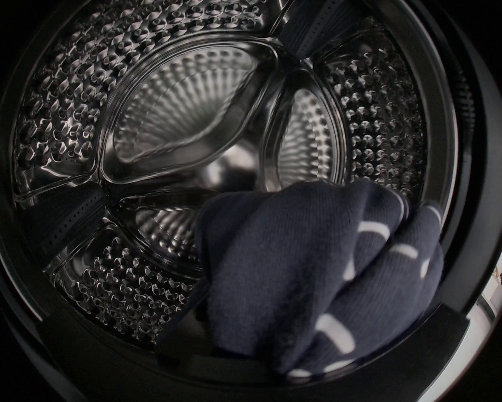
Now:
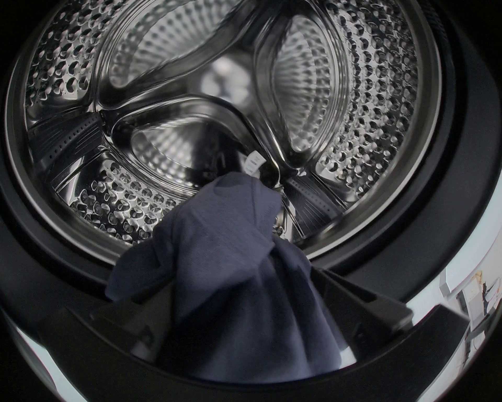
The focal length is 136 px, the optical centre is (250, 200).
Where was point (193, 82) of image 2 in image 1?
[202, 173]
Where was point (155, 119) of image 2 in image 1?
[163, 202]
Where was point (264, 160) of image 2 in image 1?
hidden
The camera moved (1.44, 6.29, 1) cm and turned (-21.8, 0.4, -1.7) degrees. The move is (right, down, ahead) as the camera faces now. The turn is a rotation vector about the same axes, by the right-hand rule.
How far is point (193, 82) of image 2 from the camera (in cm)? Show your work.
In image 1: (202, 173)
Lens distortion: too large to triangulate
Estimated depth ≈ 15.6 cm
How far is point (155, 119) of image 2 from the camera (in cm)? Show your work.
In image 1: (163, 202)
Lens distortion: too large to triangulate
Estimated depth ≈ 18.7 cm
